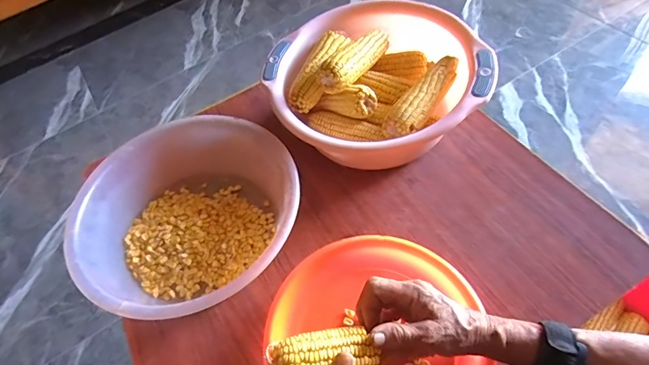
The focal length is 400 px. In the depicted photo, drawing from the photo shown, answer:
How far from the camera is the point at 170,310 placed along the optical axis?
16.35 inches

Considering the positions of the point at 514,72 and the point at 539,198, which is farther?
the point at 514,72

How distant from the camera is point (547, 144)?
1270 mm

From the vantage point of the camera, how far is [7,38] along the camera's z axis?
5.628ft

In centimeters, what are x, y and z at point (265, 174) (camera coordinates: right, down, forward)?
(-8.9, -1.1, 59.9)

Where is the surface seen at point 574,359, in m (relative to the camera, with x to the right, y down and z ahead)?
(0.218, 0.155, 0.355)

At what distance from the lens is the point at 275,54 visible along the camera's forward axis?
24.30 inches

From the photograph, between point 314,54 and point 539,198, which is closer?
point 539,198

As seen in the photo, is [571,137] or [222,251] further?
[571,137]

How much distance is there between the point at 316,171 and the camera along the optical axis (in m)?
0.61

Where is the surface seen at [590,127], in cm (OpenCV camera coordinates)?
(85.0, -17.7, 131.7)

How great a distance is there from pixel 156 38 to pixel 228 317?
157.0 cm

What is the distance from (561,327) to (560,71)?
142.0 centimetres

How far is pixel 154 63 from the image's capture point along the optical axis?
1622 mm

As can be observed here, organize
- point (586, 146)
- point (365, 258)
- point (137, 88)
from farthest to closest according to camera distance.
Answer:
1. point (137, 88)
2. point (586, 146)
3. point (365, 258)

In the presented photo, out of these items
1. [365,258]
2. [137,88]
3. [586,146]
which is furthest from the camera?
[137,88]

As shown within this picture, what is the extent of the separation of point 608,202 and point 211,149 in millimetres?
1121

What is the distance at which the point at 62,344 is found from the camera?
0.99m

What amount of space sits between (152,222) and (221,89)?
103.6 centimetres

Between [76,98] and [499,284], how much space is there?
1608 millimetres

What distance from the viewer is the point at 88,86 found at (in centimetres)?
155.5

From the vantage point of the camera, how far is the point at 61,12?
177.5cm

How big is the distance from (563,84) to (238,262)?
4.655ft
